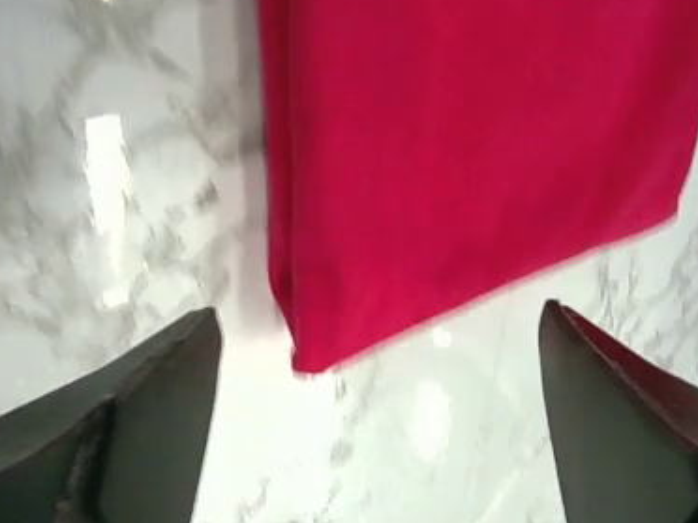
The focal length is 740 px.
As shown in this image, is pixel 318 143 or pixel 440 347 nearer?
pixel 318 143

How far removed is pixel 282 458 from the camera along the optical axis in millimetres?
259

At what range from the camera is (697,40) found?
25.4 centimetres

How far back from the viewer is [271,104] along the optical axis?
0.181m

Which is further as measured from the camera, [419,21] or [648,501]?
[419,21]

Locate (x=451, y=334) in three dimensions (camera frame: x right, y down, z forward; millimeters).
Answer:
(40, 28, 283)

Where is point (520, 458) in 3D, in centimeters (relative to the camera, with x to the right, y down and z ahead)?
(8.6, 9.8, 36.6)

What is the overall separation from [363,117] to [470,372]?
0.495 feet

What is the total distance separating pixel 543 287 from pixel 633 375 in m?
0.211

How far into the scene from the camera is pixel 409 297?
22.3 centimetres

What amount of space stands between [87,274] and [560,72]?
14.7cm

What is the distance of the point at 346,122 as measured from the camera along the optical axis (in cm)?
18.2

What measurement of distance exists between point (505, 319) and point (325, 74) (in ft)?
0.525

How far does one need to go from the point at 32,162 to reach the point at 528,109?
0.137m

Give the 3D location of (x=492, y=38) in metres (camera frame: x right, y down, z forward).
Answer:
(0.040, -0.062, 0.199)

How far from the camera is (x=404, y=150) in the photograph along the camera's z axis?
19.7 centimetres

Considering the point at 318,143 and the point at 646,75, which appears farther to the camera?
the point at 646,75

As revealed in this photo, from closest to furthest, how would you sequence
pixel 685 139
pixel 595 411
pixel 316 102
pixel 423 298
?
pixel 595 411
pixel 316 102
pixel 423 298
pixel 685 139

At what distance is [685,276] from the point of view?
383 mm

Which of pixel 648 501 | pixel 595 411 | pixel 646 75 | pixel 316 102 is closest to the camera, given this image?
pixel 648 501

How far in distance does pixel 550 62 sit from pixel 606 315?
0.173 metres

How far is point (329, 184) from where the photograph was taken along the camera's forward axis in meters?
0.187

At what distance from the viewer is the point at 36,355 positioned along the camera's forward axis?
7.31 inches
